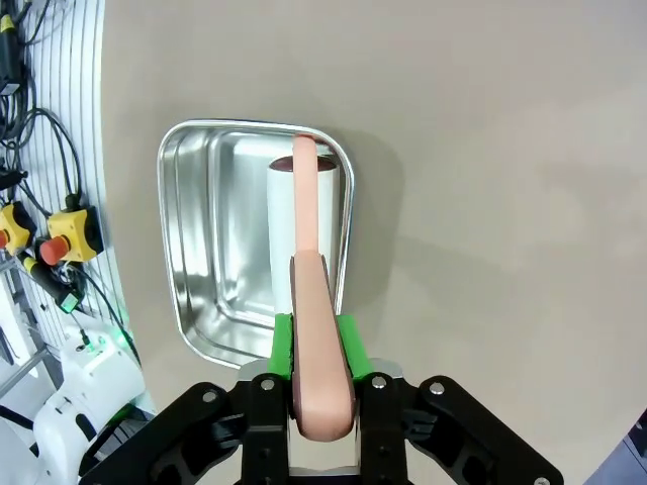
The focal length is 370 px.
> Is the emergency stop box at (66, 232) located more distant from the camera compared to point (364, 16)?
yes
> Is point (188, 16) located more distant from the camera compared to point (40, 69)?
no
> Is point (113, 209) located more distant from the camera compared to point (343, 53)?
yes
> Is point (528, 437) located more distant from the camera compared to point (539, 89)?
yes
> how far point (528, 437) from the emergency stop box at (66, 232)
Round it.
27 inches
